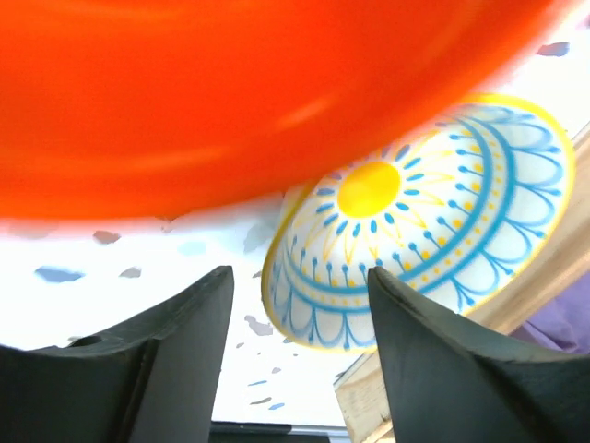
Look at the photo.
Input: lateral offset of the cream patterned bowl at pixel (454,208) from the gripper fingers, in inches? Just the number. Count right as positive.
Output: +2.9
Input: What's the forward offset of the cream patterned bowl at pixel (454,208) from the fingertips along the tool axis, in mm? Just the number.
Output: 36
